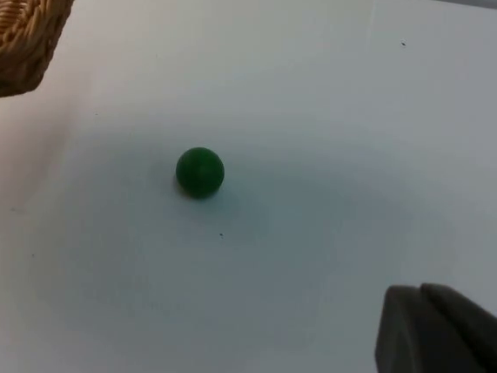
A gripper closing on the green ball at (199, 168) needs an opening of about 4 centimetres.
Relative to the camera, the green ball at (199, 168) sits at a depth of 47 centimetres.
